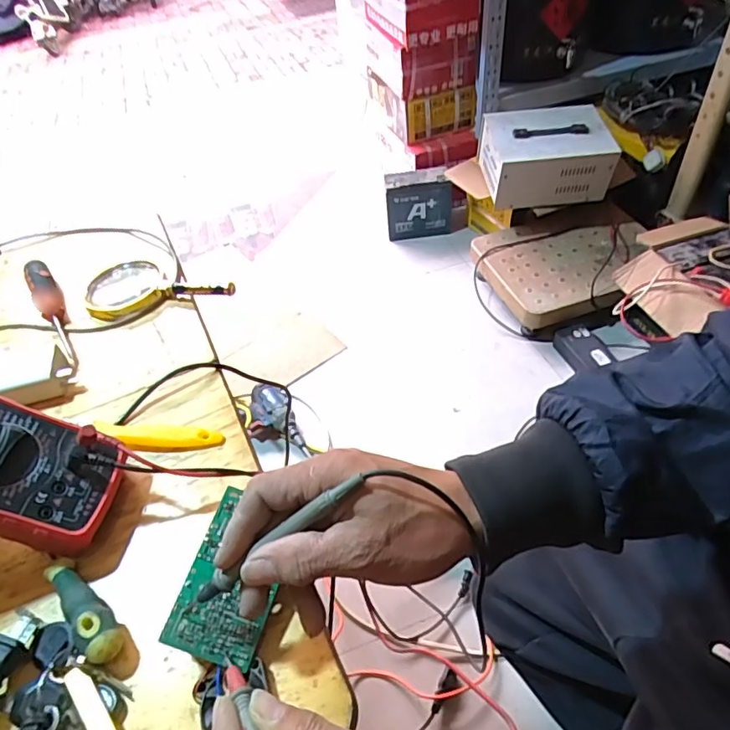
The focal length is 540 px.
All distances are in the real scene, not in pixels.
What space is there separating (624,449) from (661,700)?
0.794 feet

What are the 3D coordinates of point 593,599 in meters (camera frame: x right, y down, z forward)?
(0.222, 0.228, 0.524)

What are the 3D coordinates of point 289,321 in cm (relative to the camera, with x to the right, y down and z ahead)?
(-18.7, -10.9, 133.2)

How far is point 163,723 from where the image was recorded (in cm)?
31.6

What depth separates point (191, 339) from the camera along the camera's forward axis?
532 millimetres

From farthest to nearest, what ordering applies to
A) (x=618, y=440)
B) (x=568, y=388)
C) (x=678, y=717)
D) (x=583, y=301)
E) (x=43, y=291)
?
1. (x=583, y=301)
2. (x=43, y=291)
3. (x=678, y=717)
4. (x=568, y=388)
5. (x=618, y=440)

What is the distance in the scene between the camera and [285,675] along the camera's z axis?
32.8 cm

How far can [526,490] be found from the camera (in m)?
0.295

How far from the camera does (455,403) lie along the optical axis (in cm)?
113.6

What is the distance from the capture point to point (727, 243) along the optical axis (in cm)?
108.1

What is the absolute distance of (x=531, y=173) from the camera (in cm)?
119.4

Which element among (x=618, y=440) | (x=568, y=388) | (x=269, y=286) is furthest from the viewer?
(x=269, y=286)

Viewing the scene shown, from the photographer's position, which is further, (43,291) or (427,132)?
(427,132)

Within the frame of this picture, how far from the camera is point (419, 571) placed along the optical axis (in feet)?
0.928

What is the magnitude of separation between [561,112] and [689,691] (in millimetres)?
1217

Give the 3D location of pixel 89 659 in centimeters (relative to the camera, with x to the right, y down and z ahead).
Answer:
(-16.7, 17.8, 32.7)

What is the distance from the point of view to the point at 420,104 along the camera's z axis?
140.5 cm

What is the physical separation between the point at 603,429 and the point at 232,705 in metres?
0.243

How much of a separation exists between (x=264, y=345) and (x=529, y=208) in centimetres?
71.3

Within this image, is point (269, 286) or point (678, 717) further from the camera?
point (269, 286)

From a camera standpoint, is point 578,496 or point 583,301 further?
point 583,301

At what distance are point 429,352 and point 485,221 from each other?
1.522ft

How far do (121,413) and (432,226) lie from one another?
1.193m
